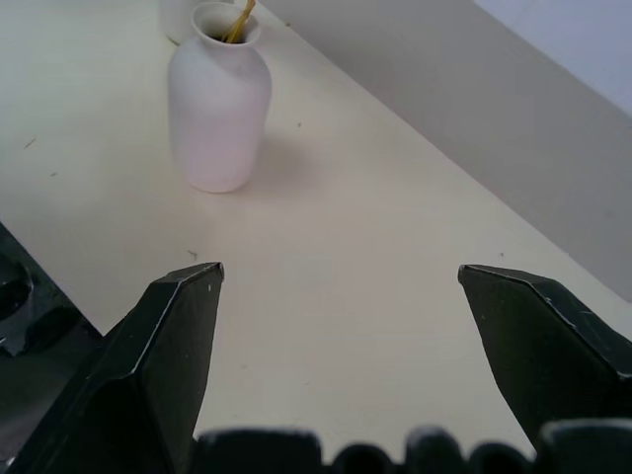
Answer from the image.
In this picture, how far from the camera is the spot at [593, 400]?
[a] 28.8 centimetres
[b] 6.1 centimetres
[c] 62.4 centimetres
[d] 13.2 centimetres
[b]
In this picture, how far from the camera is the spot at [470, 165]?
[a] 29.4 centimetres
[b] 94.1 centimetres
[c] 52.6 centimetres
[c]
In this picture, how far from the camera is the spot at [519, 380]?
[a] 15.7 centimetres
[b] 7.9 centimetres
[b]
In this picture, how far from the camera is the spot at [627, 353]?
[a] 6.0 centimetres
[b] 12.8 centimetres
[a]
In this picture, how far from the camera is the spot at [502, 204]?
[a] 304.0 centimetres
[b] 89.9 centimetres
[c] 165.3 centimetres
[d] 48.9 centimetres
[d]
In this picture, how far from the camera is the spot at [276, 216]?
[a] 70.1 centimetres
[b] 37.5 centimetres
[b]
